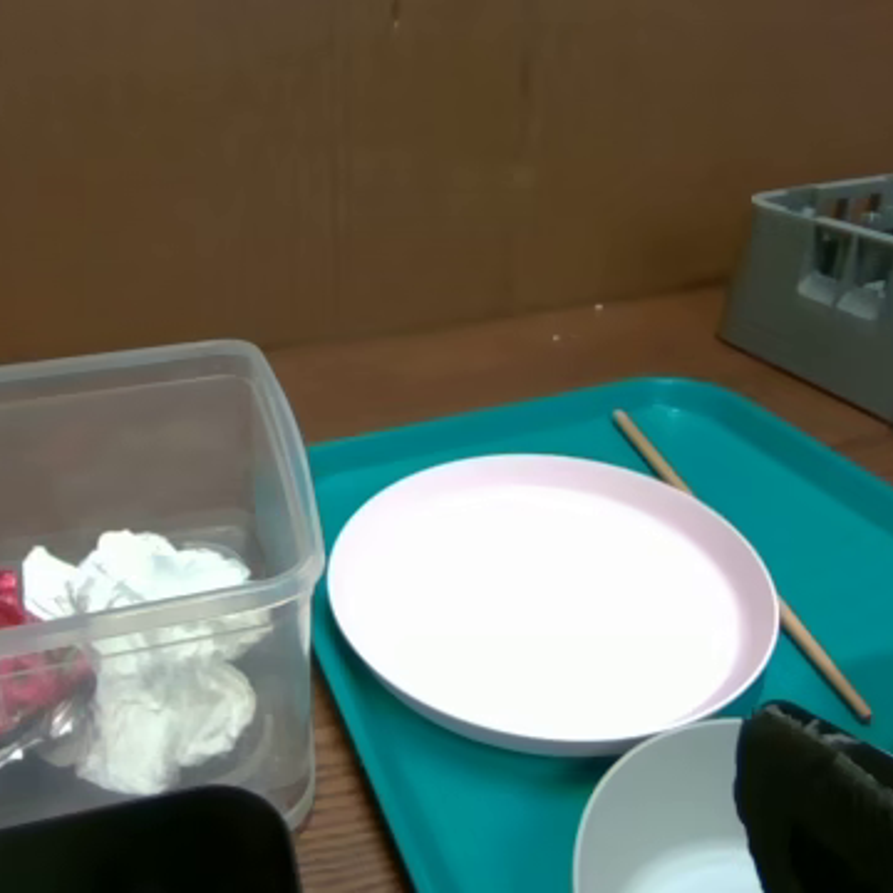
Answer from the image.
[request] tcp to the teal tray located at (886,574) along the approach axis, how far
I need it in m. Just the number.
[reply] 0.234
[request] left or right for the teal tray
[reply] right
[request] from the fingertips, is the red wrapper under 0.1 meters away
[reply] nope
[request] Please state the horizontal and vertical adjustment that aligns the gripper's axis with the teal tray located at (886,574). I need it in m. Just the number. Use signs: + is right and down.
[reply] [0.243, 0.141]
